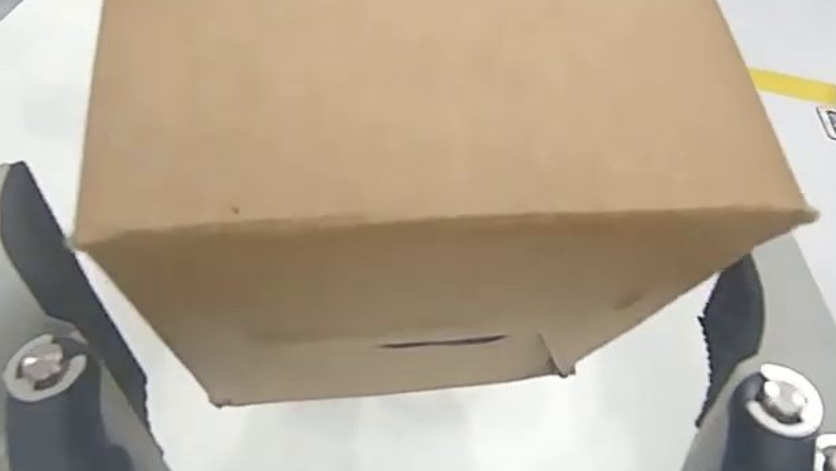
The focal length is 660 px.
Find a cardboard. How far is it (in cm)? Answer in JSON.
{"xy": [424, 112], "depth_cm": 7.5}
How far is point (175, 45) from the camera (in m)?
0.07
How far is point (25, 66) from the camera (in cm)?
44.9
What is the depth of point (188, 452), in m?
0.29
